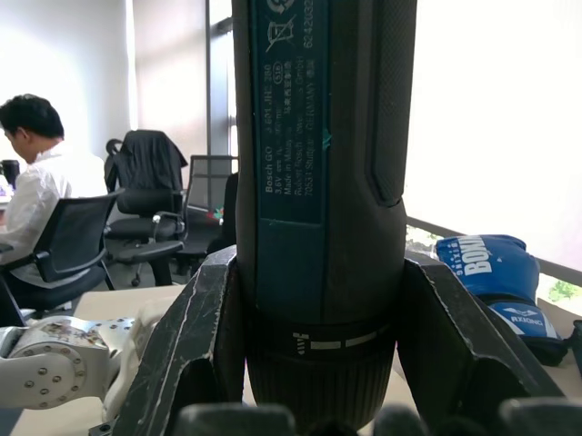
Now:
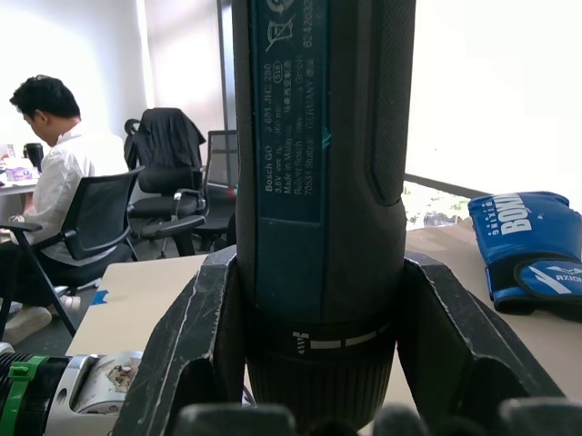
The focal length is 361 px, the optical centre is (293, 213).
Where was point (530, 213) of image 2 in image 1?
[491, 256]
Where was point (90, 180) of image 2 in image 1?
[68, 201]
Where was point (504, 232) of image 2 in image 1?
[467, 272]
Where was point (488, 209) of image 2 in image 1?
[454, 250]
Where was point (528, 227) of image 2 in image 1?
[489, 269]
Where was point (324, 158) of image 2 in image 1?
on the gripper
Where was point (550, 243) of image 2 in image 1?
[508, 285]
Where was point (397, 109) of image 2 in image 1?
on the gripper
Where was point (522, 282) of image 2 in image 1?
hidden
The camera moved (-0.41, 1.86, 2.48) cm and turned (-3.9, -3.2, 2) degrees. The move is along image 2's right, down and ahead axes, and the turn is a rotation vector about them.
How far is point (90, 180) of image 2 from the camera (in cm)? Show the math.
In image 1: (68, 201)
Lens distortion: small
Without the rotation = (68, 201) rotated by (3.9, 3.2, -2) degrees = (94, 184)
Parallax in x = 94 - 90 = 4 px, too small to triangulate
Estimated depth ≈ 137.5 cm
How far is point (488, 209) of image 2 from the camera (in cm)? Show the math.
In image 1: (454, 250)
Lens distortion: small
Without the rotation = (454, 250) rotated by (3.9, 3.2, -2) degrees = (479, 220)
Parallax in y = 220 - 209 = 11 px
Pixels from centre = 220 - 213 = 7 px
Depth = (focal length * move down - pixels from centre * move ahead) / parallax = (361 * 1.86 - 7 * 2.48) / 11 = (671.46 - 17.36) / 11 = 654.1 / 11 = 59.5 cm
